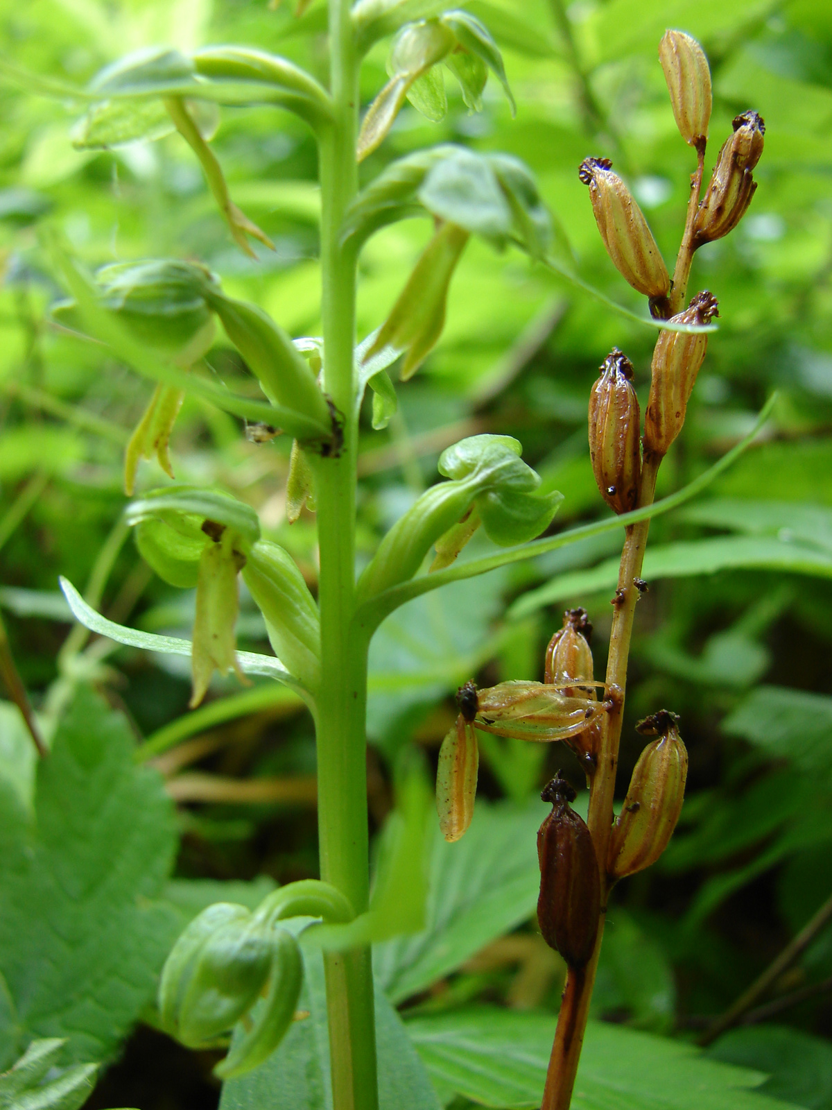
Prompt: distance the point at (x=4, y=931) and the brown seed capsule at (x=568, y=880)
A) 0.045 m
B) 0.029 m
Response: A

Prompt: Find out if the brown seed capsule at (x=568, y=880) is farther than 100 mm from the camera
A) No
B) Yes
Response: A

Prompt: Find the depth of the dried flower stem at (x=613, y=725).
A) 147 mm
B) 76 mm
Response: B

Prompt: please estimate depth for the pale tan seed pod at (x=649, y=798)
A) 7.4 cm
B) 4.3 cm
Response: A

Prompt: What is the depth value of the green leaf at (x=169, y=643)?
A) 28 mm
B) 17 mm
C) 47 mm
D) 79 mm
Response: D

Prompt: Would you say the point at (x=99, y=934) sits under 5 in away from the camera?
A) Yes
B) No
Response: A

